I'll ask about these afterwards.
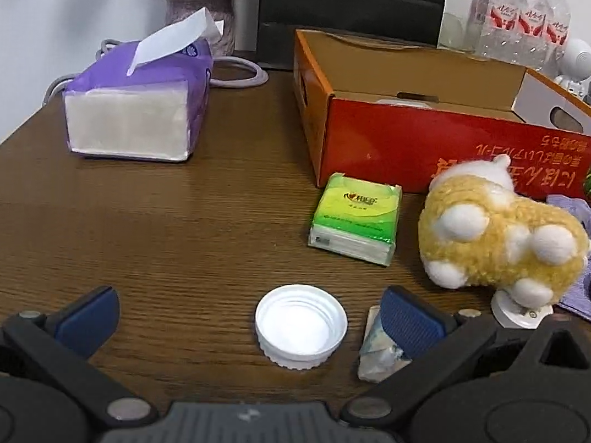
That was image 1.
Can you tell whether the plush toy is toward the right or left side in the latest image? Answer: right
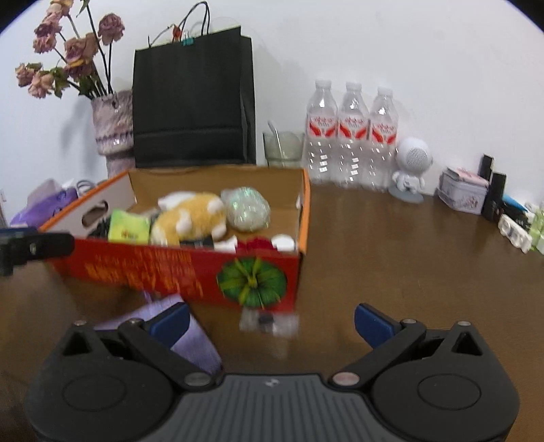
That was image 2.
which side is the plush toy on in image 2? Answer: left
